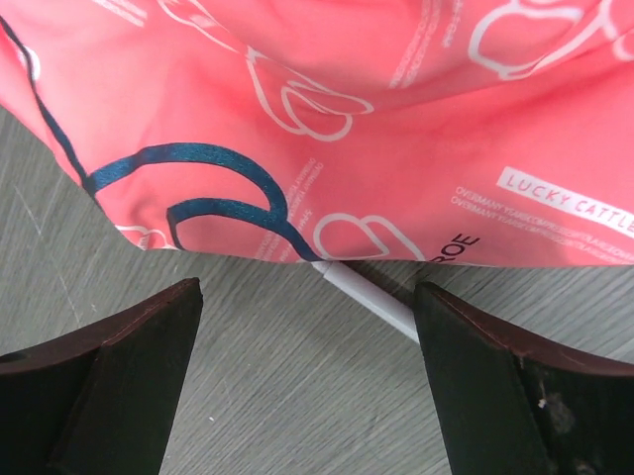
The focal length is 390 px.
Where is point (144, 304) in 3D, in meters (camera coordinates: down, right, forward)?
(0.018, -0.049, 0.114)

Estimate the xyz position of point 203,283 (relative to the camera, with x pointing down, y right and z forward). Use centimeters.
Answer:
(1.9, -5.1, 18.2)

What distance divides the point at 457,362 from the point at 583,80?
0.079 metres

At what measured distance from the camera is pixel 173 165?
12.3cm

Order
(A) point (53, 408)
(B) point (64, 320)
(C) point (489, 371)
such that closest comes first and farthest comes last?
1. (A) point (53, 408)
2. (C) point (489, 371)
3. (B) point (64, 320)

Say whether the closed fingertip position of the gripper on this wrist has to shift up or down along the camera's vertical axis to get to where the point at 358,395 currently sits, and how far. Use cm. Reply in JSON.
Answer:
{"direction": "down", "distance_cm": 5.1}

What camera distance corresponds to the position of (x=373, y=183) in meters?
0.117

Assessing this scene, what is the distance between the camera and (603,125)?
95 millimetres

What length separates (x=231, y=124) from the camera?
11.9 cm

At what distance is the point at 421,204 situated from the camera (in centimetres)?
11.1

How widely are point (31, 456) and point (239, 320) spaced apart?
4.67 inches

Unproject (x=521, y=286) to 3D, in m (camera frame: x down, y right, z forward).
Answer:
(0.016, 0.075, 0.139)

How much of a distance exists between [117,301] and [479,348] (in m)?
0.180

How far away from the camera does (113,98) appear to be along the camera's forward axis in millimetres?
119

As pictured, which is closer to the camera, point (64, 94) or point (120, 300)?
point (64, 94)

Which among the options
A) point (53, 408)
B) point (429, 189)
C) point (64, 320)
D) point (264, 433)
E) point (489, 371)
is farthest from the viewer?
point (64, 320)

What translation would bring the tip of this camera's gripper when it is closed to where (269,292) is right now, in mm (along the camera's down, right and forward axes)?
(4, -16, 23)

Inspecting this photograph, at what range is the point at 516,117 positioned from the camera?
10.1 centimetres

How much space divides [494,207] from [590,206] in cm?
2.4

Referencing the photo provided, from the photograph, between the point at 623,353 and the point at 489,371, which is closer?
the point at 489,371

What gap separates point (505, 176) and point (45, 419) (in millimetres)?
113

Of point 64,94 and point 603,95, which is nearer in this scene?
point 603,95

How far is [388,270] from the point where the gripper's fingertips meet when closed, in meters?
0.033

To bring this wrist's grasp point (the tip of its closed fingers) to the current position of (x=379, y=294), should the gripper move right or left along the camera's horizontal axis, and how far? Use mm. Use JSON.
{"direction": "right", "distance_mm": 29}

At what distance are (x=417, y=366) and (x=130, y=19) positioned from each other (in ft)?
0.516

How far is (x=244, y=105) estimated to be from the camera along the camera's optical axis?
4.75 inches

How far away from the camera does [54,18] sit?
0.365 ft
